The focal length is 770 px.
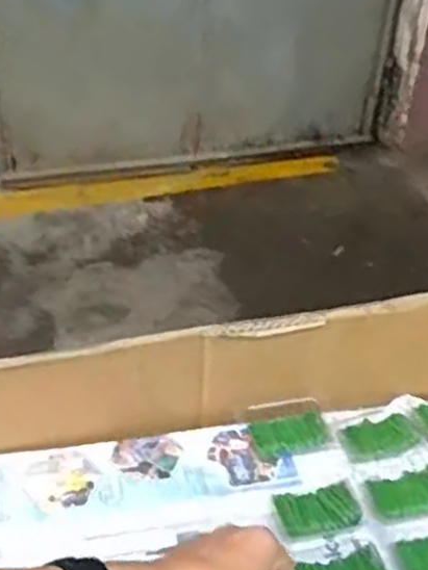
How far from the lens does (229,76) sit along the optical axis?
2155 millimetres

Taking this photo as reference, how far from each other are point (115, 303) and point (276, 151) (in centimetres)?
78.8

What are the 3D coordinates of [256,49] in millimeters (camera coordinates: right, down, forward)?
(114, -645, 2134)

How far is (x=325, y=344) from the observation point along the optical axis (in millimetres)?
657

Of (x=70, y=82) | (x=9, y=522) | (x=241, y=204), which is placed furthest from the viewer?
(x=241, y=204)

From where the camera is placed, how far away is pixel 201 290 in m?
1.62

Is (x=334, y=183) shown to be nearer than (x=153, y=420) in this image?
No

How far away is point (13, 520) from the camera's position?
57.1 cm

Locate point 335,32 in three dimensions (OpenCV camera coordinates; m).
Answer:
(0.332, -0.695, 2.168)

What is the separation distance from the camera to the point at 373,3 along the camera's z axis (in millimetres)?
2138

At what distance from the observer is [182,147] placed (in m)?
2.20

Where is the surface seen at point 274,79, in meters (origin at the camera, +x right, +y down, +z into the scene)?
(0.166, -0.577, 2.194)

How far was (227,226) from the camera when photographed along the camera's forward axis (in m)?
2.41

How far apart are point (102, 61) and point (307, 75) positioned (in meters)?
0.59

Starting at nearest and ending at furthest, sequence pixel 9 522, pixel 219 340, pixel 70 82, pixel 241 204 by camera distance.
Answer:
pixel 9 522 → pixel 219 340 → pixel 70 82 → pixel 241 204

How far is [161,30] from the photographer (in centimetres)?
201.3

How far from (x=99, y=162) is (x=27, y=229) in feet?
0.92

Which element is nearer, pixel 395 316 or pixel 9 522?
pixel 9 522

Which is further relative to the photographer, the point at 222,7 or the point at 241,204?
the point at 241,204

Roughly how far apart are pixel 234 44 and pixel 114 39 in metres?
0.34

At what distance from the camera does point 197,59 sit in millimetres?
2091

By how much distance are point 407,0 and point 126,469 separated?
1.85 meters

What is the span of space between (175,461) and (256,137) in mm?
1716
